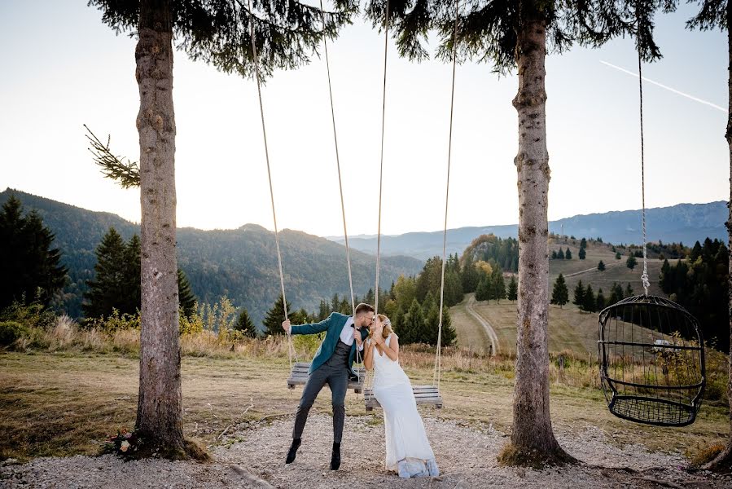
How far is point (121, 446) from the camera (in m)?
4.281
